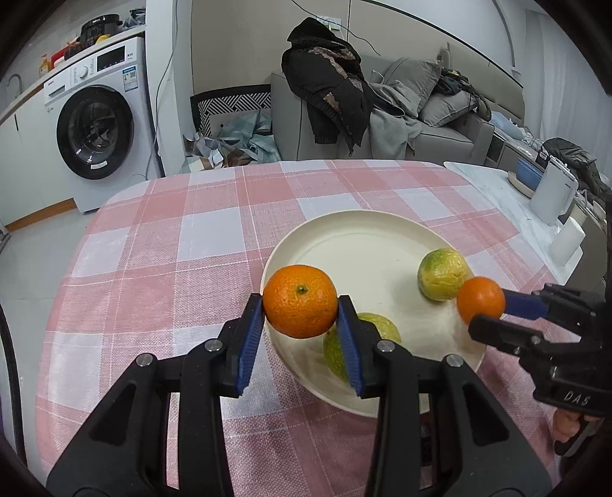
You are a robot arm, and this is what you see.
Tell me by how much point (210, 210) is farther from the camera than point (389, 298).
The additional distance from the camera to point (210, 210), beyond point (389, 298), is 8.2 cm.
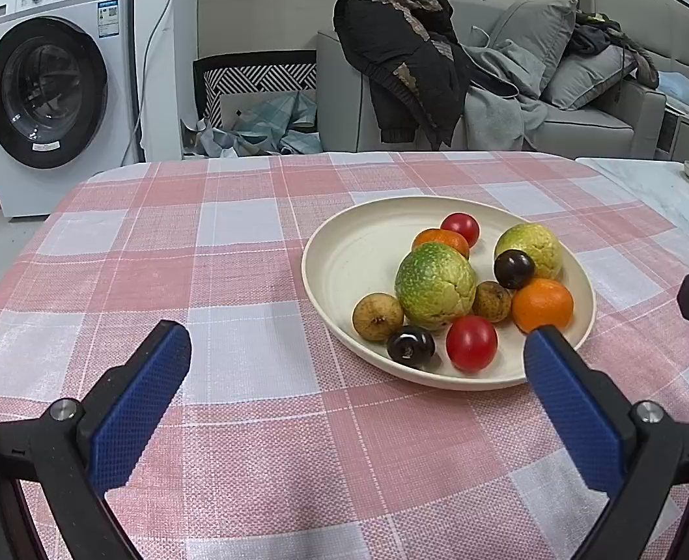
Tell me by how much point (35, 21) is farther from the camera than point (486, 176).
The additional distance from the camera to point (35, 21), beyond point (486, 176), is 25.9 cm.
